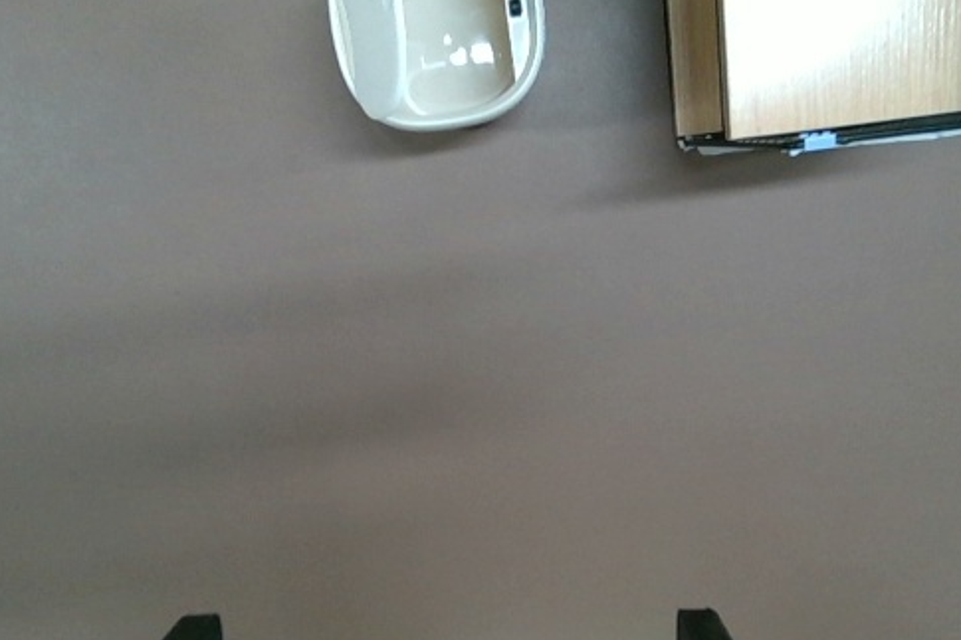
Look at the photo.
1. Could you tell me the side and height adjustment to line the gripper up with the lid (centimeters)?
7.8 left, 21.1 up
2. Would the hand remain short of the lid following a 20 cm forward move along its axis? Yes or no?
yes
